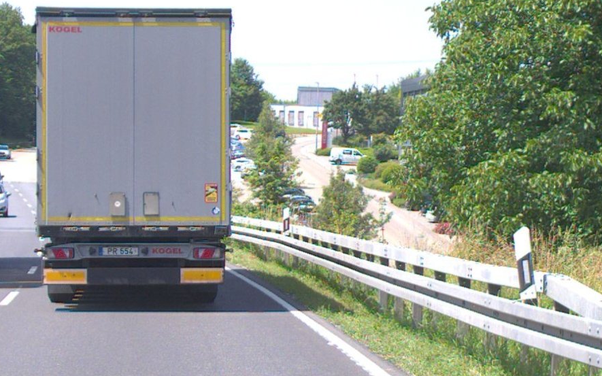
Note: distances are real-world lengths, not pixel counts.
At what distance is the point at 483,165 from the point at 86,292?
63.5ft

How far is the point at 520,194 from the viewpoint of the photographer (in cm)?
4659

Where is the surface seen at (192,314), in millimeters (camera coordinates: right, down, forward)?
(-1407, 1635, 30329)

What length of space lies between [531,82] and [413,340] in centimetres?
2021

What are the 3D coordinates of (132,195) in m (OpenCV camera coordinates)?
(-2.16, 0.09, 29.83)

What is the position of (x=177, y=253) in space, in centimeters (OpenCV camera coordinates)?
(-159, 84, 3013)

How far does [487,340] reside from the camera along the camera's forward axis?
75.8 ft

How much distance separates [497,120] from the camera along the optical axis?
49.0 metres

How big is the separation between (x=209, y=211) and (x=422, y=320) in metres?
3.54

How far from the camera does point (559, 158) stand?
47.4 m

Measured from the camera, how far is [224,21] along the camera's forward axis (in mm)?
30009

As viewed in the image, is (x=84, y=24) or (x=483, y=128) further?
(x=483, y=128)

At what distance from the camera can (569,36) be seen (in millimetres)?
44928

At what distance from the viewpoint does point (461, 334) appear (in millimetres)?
24894

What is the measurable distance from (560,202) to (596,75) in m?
4.02

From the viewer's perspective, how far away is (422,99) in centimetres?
5229

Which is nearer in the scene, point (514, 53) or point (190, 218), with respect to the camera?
point (190, 218)

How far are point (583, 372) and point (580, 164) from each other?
29831 millimetres

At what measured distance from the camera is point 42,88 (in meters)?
29.7

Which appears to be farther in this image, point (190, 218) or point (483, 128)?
point (483, 128)

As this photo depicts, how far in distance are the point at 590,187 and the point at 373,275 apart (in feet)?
49.9
